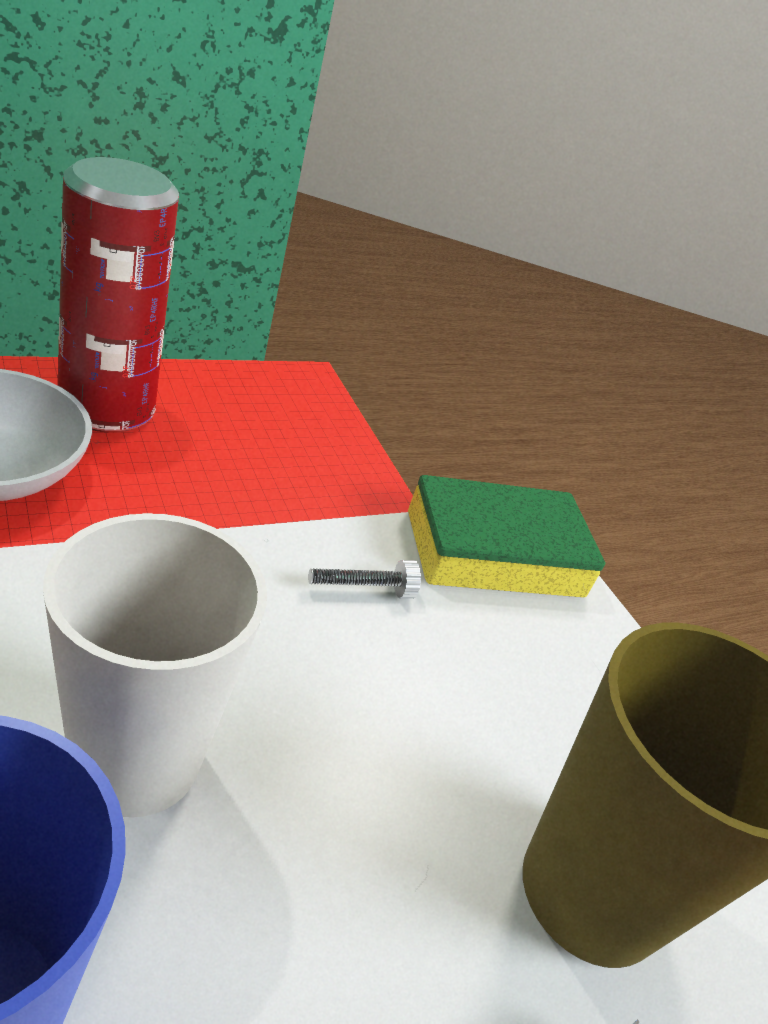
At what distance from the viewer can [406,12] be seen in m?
2.499

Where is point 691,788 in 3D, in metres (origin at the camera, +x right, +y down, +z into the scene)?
(0.115, 0.103, 0.319)

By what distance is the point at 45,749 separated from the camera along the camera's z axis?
0.723 ft

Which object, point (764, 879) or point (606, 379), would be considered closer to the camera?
point (764, 879)

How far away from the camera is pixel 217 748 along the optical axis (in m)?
0.334

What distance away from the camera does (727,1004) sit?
0.307 m

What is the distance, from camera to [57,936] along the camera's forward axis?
24.7 centimetres

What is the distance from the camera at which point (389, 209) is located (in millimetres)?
2846

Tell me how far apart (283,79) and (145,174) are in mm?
235

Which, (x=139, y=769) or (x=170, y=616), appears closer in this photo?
(x=139, y=769)

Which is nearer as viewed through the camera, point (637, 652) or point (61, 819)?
point (61, 819)

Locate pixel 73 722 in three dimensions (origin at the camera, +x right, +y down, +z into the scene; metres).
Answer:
(-0.099, 0.067, 0.272)

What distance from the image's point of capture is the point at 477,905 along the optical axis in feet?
1.023

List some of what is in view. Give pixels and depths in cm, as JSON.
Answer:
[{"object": "bolt", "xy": [398, 579], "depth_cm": 42.0}, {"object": "can", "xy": [114, 287], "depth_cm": 41.3}]

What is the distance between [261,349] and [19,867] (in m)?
0.549

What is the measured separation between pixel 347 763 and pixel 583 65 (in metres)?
2.674

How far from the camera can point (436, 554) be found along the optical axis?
0.429m

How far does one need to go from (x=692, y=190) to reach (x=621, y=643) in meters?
2.788
